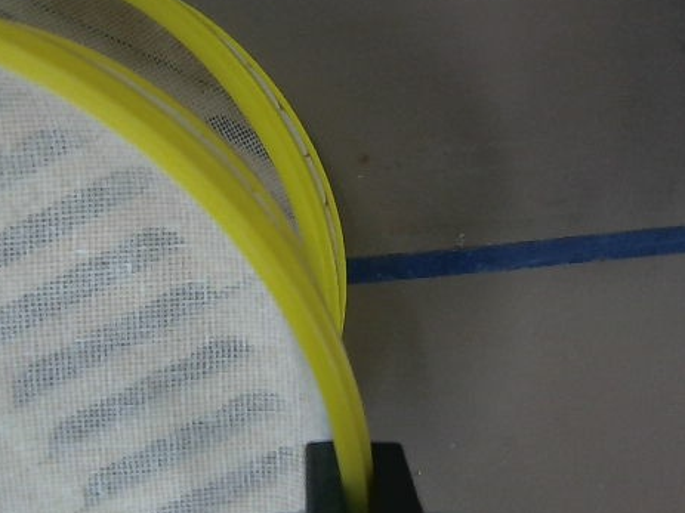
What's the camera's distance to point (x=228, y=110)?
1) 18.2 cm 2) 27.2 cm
1

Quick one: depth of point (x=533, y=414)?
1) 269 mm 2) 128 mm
1

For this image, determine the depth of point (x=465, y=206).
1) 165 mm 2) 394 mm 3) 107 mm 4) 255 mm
4

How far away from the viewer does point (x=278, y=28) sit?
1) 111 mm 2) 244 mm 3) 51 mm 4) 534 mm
2

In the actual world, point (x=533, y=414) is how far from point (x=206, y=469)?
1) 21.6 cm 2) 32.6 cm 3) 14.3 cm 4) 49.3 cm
3

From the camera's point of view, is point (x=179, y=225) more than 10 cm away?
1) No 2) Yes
2

